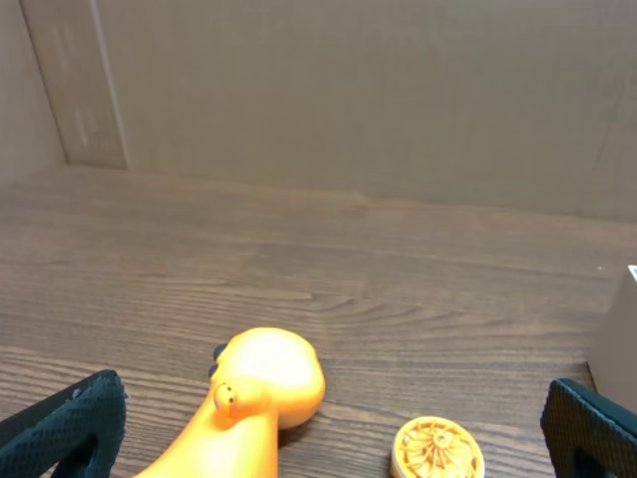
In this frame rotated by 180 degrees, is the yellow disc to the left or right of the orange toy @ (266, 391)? Left
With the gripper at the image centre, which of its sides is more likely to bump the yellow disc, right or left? Right
